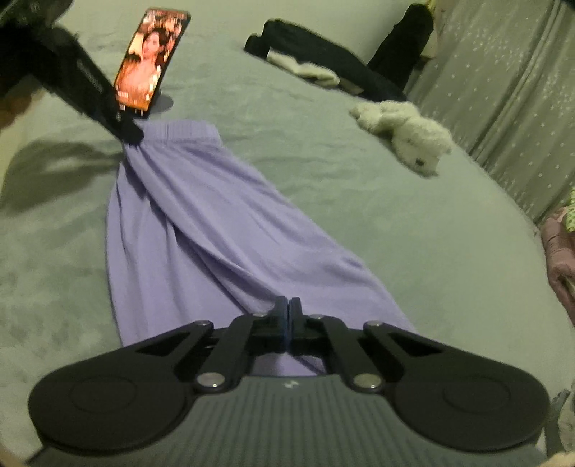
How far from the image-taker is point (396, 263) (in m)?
0.273

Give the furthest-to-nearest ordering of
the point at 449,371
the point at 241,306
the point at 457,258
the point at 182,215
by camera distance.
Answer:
the point at 457,258 → the point at 182,215 → the point at 241,306 → the point at 449,371

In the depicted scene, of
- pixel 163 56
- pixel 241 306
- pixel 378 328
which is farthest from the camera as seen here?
pixel 163 56

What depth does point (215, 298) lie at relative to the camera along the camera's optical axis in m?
0.172

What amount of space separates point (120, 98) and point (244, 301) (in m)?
0.328

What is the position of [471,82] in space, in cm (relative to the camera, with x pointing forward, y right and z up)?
(163.1, 158.7, 136.0)

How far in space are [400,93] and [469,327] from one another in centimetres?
105.2

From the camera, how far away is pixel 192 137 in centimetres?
25.2

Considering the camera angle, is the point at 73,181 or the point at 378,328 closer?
the point at 378,328

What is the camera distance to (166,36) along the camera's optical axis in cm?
25.2

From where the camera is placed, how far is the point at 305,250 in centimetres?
21.6

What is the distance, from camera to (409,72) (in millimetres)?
2048

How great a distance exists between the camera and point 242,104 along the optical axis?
412mm

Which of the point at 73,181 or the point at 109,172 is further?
the point at 109,172

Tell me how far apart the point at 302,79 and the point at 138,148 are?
69.1 cm

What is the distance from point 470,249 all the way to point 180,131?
0.462m

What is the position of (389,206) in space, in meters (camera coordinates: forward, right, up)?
(0.355, 0.140, 0.046)

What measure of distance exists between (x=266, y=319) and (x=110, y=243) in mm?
137

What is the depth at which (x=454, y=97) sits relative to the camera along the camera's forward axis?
5.923 ft

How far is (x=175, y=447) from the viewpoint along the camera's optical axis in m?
0.032

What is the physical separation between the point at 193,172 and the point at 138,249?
0.314 ft

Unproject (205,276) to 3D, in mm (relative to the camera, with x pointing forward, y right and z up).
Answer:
(180, -58, -26)

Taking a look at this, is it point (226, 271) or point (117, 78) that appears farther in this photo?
point (117, 78)
